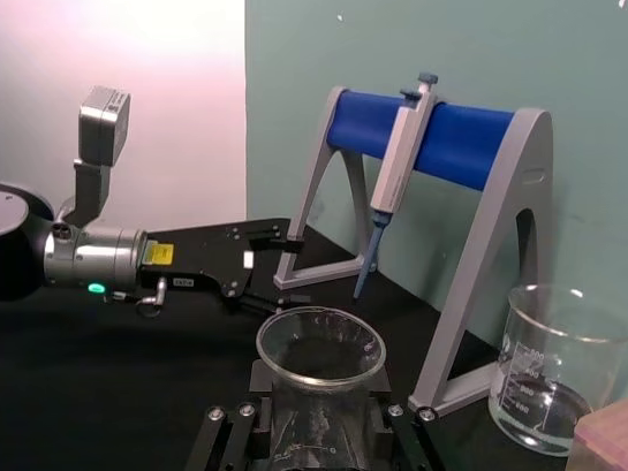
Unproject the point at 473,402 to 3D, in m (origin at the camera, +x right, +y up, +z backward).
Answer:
(0.150, -0.158, -0.434)

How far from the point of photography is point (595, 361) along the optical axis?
1.129 ft

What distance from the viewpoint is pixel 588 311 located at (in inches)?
15.83

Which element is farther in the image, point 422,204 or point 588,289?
point 422,204

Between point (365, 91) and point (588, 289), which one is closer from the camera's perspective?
point (588, 289)

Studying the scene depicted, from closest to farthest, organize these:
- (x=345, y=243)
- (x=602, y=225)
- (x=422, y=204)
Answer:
(x=602, y=225)
(x=422, y=204)
(x=345, y=243)

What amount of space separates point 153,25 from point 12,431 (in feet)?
2.74

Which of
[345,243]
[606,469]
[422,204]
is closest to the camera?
[606,469]

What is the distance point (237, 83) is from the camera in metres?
1.05

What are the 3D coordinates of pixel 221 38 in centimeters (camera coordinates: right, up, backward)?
(-20.6, 44.1, -99.8)

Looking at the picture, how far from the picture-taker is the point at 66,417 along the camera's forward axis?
1.254 feet

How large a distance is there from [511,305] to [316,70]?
56.0 centimetres

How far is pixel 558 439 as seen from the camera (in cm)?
37.4

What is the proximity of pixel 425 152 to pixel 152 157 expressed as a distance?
2.536 feet

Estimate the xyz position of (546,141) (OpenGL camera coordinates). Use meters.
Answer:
(0.184, 0.075, -0.363)

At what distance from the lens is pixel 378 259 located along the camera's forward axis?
0.70 metres

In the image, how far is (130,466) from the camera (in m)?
0.34

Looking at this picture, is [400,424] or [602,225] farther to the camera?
[602,225]

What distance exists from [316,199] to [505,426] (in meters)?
0.54

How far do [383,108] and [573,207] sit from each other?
0.21 meters

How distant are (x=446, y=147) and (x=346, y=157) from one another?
217 millimetres

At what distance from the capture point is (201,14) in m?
0.96

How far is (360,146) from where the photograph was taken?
1.730 ft
